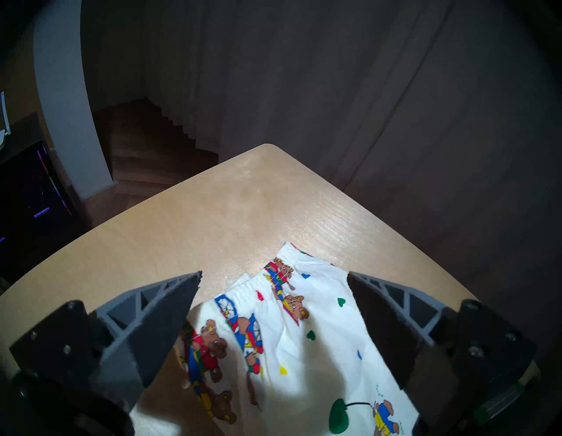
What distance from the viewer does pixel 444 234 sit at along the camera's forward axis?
2.506 ft

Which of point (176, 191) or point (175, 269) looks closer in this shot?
point (175, 269)

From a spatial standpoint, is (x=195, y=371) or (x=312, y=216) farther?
(x=312, y=216)

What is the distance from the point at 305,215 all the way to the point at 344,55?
69.7 cm

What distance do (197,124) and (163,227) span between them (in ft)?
4.56

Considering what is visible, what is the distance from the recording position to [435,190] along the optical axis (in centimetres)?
71.1

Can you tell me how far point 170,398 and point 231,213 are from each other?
0.19m

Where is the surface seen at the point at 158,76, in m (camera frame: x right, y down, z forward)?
(-0.866, -1.021, 1.377)

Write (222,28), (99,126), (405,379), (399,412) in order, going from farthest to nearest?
(99,126), (222,28), (399,412), (405,379)

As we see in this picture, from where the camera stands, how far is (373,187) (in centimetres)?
86.3

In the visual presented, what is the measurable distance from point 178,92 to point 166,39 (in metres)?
0.35

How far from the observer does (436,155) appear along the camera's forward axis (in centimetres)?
65.2

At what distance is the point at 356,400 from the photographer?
0.15 meters

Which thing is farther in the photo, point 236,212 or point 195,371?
point 236,212

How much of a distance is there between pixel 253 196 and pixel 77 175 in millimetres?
1175

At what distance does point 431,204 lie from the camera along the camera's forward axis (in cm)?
74.4

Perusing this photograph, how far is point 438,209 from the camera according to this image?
2.412 ft

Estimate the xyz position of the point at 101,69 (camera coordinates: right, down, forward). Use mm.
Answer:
(-1266, -1052, 1202)

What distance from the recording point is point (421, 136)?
65.3 cm

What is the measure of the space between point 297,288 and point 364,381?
10.1cm

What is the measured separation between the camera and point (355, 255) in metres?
0.27

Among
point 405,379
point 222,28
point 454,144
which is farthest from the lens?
point 222,28

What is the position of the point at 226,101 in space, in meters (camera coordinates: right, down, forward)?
(-0.276, -0.627, 1.115)
